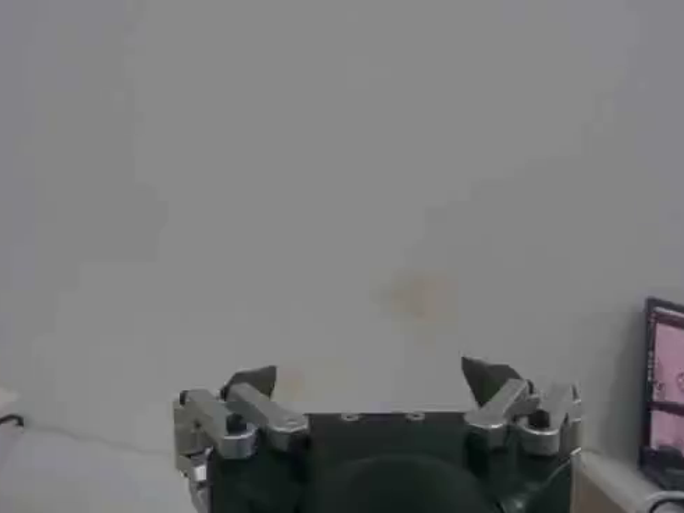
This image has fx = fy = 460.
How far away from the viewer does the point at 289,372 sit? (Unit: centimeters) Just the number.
68

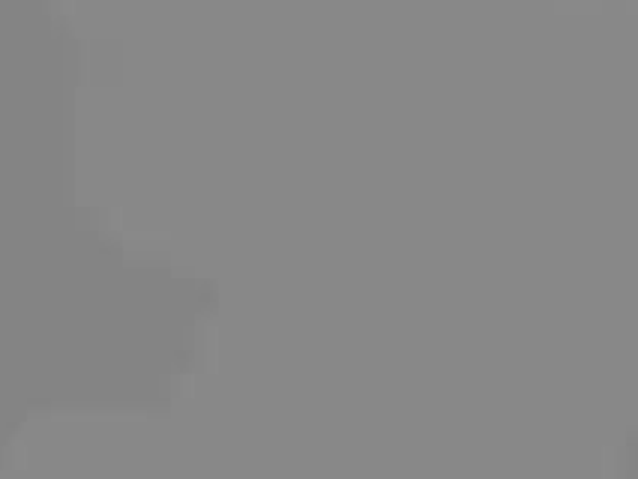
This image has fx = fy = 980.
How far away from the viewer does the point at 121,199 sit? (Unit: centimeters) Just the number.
71

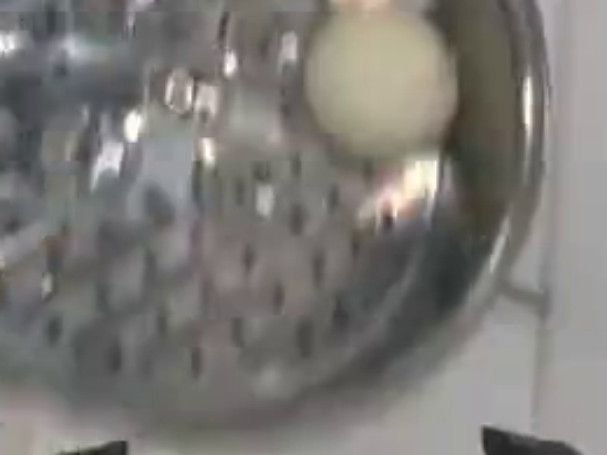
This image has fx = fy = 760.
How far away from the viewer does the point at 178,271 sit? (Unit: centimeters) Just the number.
33

